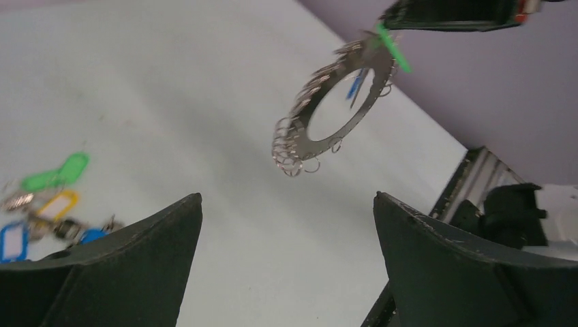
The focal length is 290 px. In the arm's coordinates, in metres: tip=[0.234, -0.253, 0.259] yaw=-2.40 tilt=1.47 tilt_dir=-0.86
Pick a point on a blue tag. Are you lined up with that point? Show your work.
Blue tag: at (15, 231)
Going straight down, the gripper lands at: (219, 293)
Offset right in the image ≈ -0.222 m
Offset up in the image ≈ 0.046 m
Image right, in the arm's axes = (cos(yaw), sin(yaw)) = (cos(-2.40), sin(-2.40)) = (-0.737, -0.675)
Image up, in the arm's axes = (-sin(yaw), cos(yaw)) = (0.675, -0.737)
Move = offset right × image right + offset up × image up = -0.222 × (-0.737, -0.675) + 0.046 × (0.675, -0.737) = (0.195, 0.116) m
Goal = tip + move = (0.234, -0.253) + (0.195, 0.116) = (0.429, -0.137) m
Length of the move = √(0.195² + 0.116²) = 0.227 m
Lined up (within 0.02 m)? 0.227 ≥ 0.02, so no
